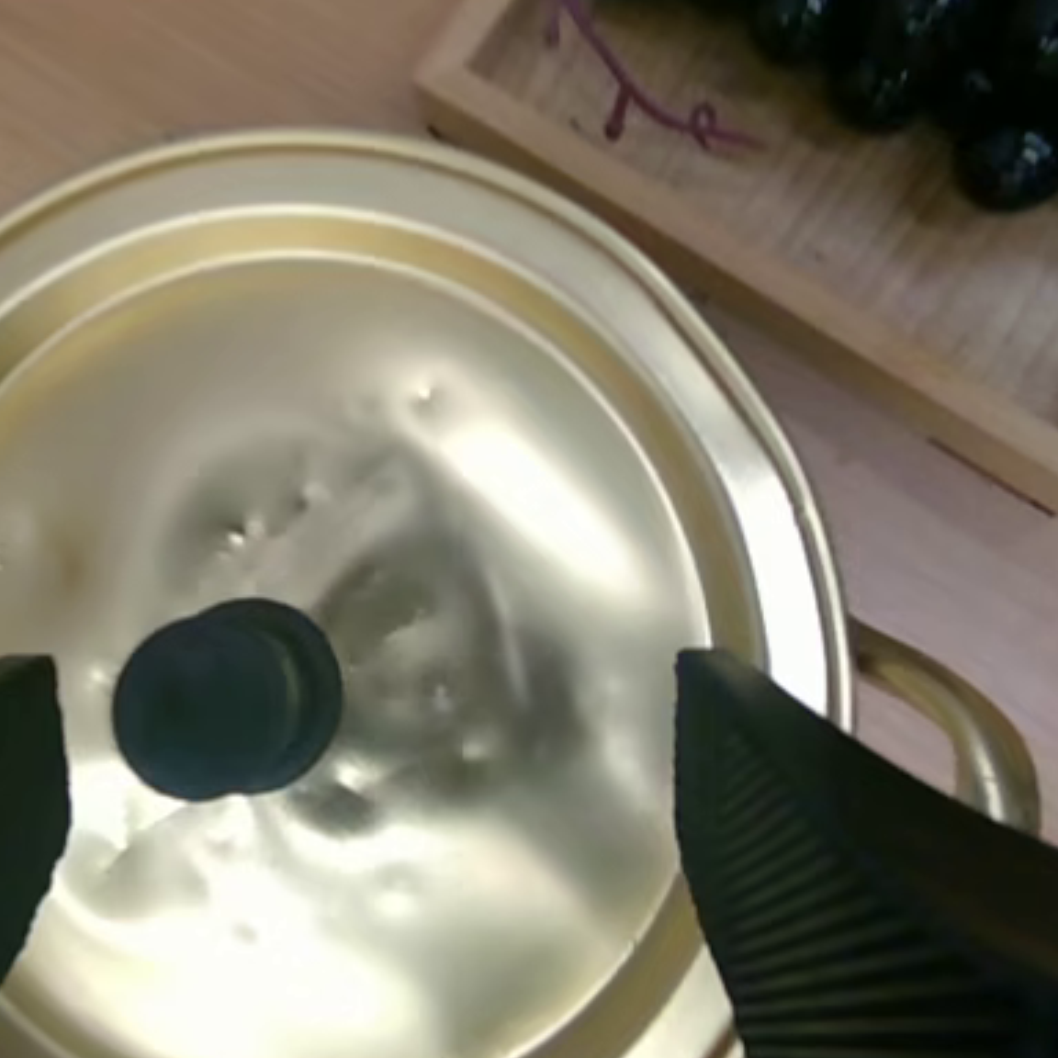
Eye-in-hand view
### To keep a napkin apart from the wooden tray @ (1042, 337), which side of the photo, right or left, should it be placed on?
left

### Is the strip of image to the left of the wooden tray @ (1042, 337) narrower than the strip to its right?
no

